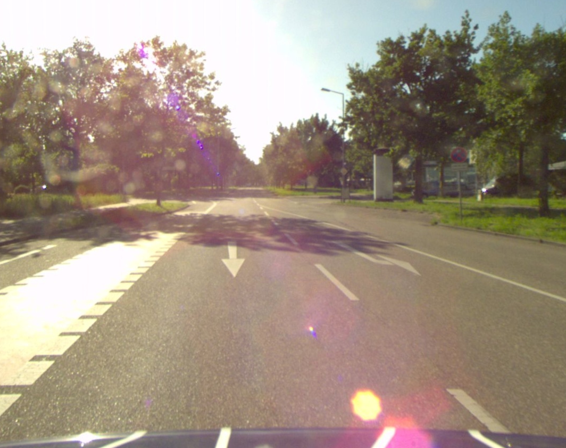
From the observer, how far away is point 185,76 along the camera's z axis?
27871 millimetres

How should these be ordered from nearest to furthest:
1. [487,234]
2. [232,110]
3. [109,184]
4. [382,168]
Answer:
[487,234], [232,110], [382,168], [109,184]

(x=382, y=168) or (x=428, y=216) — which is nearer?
(x=428, y=216)

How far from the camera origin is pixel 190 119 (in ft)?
100

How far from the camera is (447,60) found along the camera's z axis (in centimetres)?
2683

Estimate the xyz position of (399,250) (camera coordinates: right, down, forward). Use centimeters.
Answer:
(288, 63, 1303)

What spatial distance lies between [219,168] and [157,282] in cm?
5481

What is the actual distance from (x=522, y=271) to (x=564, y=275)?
75 centimetres

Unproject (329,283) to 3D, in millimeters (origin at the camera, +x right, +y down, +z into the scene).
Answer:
(718, 981, 8587)

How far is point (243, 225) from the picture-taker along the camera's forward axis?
766 inches

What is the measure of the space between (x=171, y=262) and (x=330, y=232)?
769 centimetres

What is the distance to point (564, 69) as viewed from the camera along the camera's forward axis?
19664 mm

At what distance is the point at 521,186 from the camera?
36030mm

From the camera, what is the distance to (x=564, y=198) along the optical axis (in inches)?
1292

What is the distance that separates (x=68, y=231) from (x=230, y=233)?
614 centimetres

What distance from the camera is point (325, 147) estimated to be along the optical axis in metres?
62.0

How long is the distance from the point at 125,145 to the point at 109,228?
909 cm

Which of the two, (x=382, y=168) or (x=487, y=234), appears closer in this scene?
(x=487, y=234)

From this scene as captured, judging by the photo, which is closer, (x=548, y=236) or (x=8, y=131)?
(x=548, y=236)

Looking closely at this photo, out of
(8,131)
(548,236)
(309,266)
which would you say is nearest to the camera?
(309,266)

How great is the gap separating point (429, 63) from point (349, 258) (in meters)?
22.9

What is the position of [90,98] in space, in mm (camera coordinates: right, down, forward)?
(-13948, -9007, 32758)

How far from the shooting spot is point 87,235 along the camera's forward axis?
16292mm
